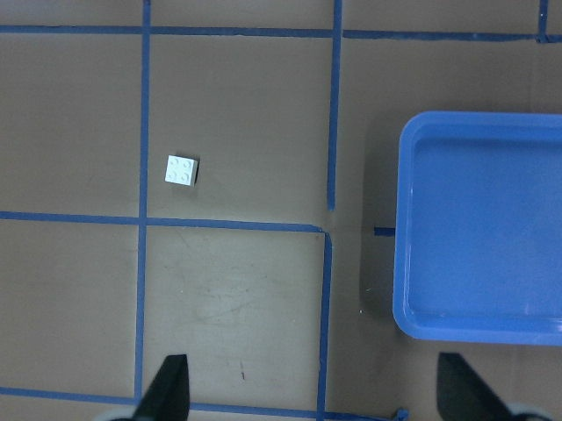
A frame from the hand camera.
Prompt: After a 10in push forward along its pointing axis, is the end effector still shy of the blue tray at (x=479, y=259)?
A) Yes
B) No
Response: A) Yes

Prompt: How far across, left or right, is the blue tray from the jaws?
A) right 9.0in
B) left 9.0in
Response: A) right 9.0in

